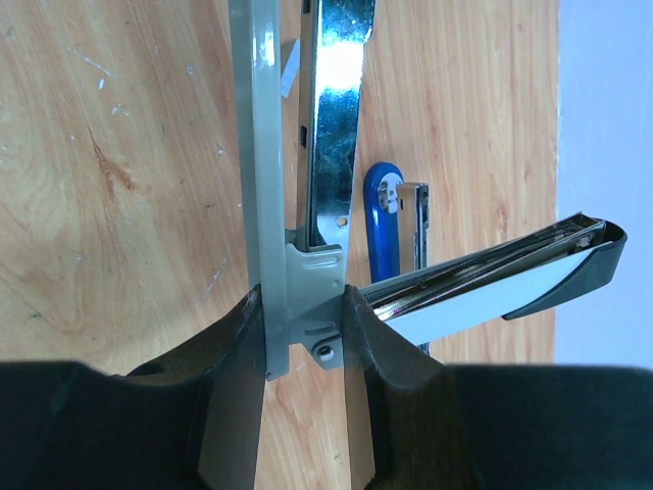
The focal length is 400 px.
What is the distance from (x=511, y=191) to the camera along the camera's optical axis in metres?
0.430

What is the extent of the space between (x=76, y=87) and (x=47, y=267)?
0.242 feet

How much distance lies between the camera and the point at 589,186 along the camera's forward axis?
48.6 cm

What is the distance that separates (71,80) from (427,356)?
167mm

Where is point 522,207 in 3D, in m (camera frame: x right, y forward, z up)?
(0.229, 0.454, 0.040)

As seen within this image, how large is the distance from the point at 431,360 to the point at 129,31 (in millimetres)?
177

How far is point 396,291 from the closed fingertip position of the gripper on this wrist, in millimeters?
36

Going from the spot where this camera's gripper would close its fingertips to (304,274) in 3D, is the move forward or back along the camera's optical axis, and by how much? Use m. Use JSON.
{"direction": "back", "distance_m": 0.022}

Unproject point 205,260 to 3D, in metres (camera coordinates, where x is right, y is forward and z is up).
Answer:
(-0.061, 0.205, -0.010)

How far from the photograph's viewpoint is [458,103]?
339mm

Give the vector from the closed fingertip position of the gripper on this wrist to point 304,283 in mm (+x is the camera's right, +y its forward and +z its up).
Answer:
(0, -21, 6)

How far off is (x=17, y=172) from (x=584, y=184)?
558 mm

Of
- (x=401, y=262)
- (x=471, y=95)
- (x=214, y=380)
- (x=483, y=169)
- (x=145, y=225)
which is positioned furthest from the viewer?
(x=483, y=169)

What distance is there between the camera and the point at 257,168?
0.336 ft

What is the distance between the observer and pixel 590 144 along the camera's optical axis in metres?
0.469

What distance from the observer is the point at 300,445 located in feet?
0.886

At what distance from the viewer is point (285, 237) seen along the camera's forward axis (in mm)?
121

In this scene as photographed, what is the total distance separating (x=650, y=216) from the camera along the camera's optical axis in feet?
1.476

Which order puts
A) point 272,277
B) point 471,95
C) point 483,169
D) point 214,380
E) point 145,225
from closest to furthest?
1. point 214,380
2. point 272,277
3. point 145,225
4. point 471,95
5. point 483,169

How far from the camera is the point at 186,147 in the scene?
0.191m

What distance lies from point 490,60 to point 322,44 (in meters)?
0.328

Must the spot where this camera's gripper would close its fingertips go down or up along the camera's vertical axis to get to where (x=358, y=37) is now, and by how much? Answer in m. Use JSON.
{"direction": "up", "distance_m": 0.072}

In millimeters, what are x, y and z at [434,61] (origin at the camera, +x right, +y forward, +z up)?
(86, 308, 141)

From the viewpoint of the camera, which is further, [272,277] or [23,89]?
[23,89]

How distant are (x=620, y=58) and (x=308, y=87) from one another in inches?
18.80

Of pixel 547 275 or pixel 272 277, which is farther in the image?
pixel 547 275

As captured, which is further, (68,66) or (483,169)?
(483,169)
